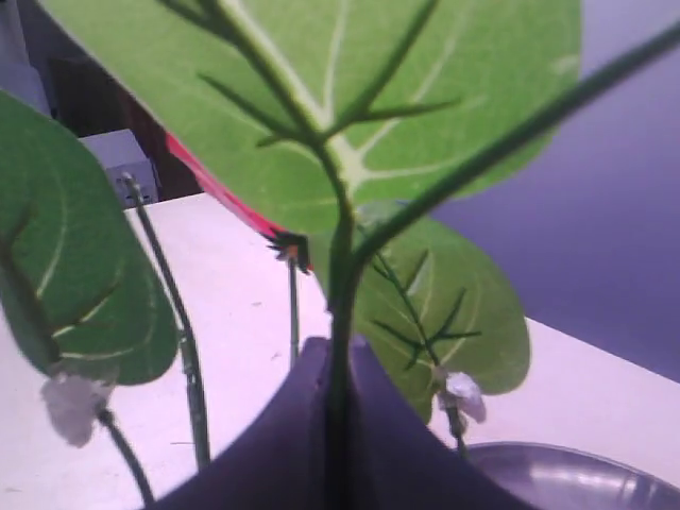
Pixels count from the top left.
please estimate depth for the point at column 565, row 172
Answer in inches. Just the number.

29.8

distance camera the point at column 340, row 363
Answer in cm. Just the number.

10.0

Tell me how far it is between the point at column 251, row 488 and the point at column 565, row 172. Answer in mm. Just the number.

782

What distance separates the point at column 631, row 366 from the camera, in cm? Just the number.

45.9

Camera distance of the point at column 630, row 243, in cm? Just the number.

67.8

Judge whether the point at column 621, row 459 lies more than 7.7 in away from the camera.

yes

